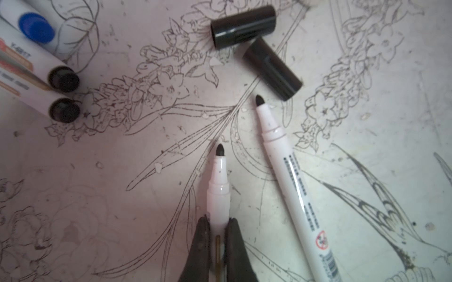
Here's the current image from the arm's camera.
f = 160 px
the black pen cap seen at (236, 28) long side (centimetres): 3.5
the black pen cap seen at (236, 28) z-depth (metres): 0.084
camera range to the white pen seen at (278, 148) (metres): 0.084
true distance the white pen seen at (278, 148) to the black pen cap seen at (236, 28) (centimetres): 6.3
